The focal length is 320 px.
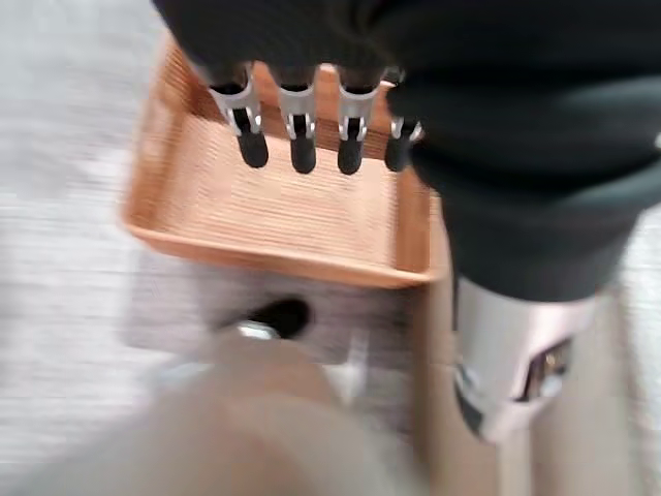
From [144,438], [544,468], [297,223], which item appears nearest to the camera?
[144,438]

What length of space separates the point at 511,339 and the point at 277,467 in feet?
0.32

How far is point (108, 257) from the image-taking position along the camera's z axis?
0.61m

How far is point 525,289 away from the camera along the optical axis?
9.1 centimetres

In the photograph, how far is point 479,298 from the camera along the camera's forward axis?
0.10 metres

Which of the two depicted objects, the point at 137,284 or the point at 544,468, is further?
the point at 137,284

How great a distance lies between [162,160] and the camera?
0.50 metres

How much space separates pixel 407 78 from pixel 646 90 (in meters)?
0.04

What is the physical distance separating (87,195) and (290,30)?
2.430 ft

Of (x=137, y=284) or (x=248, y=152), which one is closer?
(x=248, y=152)

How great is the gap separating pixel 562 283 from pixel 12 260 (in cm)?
82.8

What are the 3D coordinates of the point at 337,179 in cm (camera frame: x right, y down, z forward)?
(-0.2, -16.2, 59.7)

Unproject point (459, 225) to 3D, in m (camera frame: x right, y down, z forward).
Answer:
(0.030, -0.010, 0.080)

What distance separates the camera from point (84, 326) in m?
0.58

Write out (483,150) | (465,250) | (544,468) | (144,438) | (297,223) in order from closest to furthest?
(483,150)
(465,250)
(144,438)
(544,468)
(297,223)

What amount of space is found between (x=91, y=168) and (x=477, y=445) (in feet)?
2.67

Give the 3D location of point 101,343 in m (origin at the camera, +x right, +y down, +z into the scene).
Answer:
(-0.427, 0.139, 0.581)

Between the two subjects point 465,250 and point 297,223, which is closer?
point 465,250

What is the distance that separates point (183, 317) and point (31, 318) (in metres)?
0.26

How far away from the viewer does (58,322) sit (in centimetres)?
57.8

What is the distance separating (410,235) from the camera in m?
0.57

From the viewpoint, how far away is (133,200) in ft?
1.41

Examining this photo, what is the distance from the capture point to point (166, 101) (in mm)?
480
